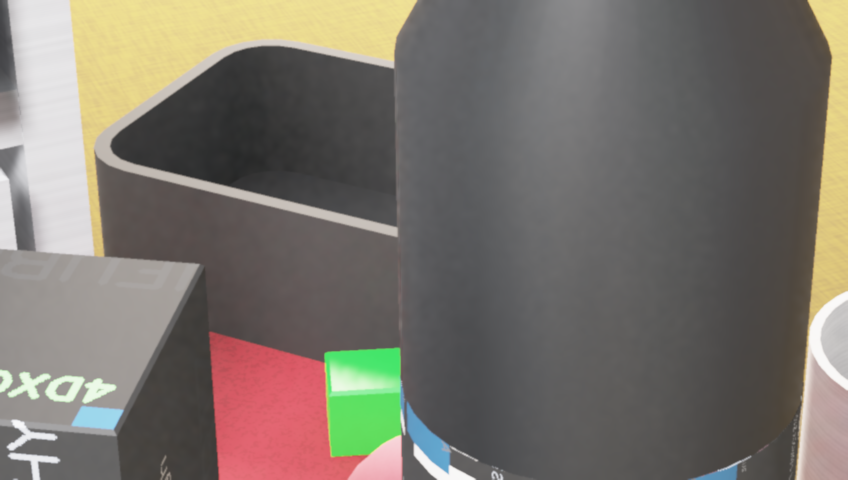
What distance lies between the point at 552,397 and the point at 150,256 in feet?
1.24

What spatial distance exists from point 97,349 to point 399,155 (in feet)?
0.26

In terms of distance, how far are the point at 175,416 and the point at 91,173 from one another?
1.625 ft

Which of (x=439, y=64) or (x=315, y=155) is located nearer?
(x=439, y=64)

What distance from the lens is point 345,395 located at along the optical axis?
0.71 metres

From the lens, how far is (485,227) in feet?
1.38

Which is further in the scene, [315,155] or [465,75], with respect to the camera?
[315,155]

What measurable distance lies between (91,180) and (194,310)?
480mm

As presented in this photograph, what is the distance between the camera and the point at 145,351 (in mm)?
402

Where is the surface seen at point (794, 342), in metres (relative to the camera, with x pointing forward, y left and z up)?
(0.448, -0.076, -0.021)

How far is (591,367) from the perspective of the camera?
0.43 meters

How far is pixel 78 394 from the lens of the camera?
38.9 centimetres

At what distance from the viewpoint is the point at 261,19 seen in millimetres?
1037

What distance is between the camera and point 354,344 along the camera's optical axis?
0.76 m

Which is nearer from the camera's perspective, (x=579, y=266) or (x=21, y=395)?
(x=21, y=395)

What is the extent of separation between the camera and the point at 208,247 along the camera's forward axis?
30.35 inches

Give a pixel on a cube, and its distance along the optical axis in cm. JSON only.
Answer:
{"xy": [362, 400], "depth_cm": 70.8}

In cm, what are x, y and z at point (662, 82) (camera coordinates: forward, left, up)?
(40.2, -4.4, 2.9)
